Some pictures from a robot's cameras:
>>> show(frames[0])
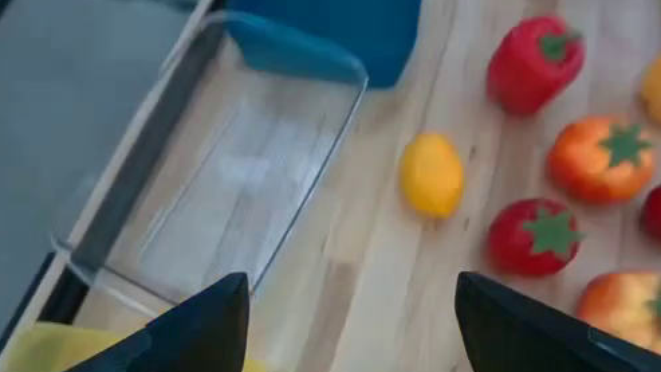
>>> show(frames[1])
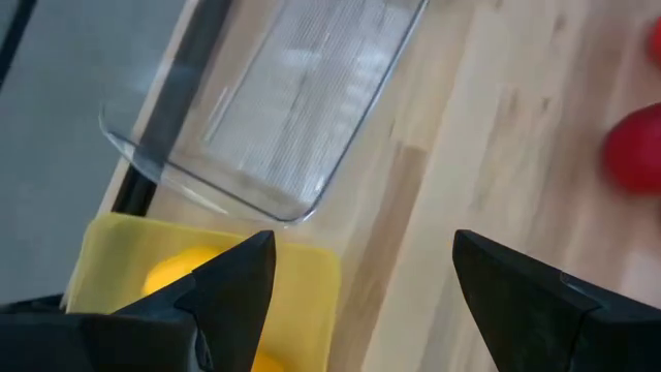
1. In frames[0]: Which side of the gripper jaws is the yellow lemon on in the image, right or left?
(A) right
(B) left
A
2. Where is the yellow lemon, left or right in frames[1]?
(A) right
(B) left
B
